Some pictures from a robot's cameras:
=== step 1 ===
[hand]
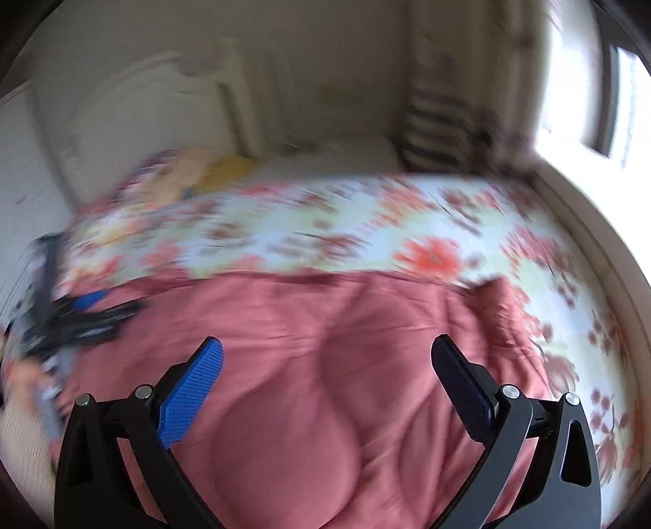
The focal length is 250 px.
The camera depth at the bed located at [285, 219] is 34 centimetres.
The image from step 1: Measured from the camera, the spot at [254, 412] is 14 centimetres away.
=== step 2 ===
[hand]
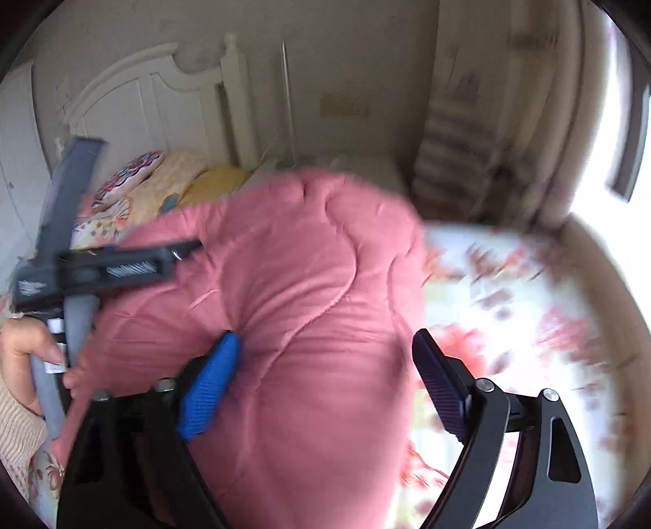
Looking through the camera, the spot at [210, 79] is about 74 centimetres away.
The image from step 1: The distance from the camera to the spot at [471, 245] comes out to 25 centimetres.
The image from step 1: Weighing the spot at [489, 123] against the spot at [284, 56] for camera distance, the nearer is the spot at [489, 123].
